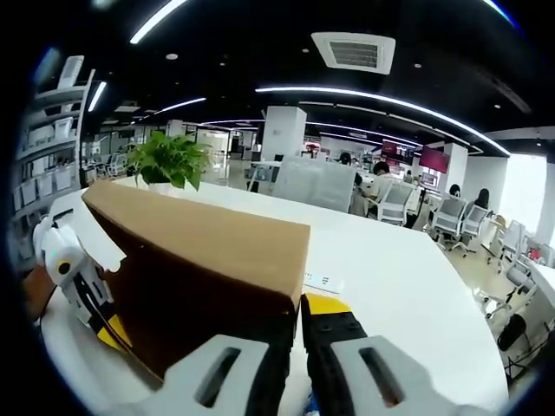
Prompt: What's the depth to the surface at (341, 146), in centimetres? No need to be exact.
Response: 512 cm from the camera.

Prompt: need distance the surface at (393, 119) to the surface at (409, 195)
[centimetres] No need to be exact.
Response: About 363 cm.

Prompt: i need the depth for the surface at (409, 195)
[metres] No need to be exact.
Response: Maybe 2.04 m.

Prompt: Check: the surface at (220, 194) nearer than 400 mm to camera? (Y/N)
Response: N.

